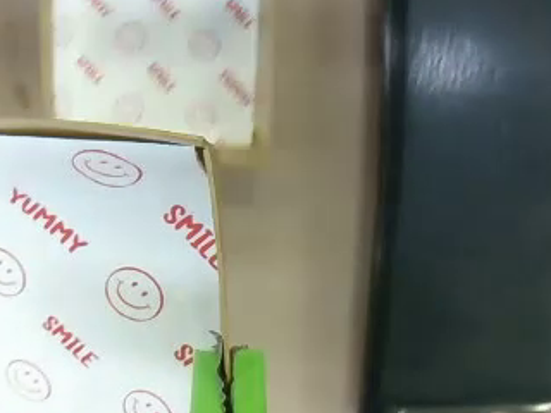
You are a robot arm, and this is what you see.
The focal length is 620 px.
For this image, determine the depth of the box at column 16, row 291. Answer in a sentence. The camera is separated from the box at column 16, row 291 by 15.9 cm.
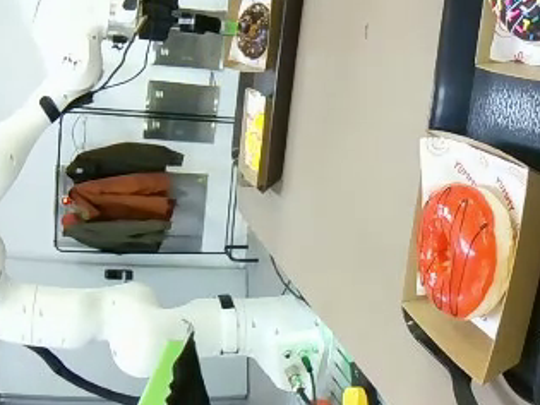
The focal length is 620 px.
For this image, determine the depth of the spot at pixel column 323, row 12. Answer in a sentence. The camera is separated from the spot at pixel column 323, row 12 by 80.6 cm.
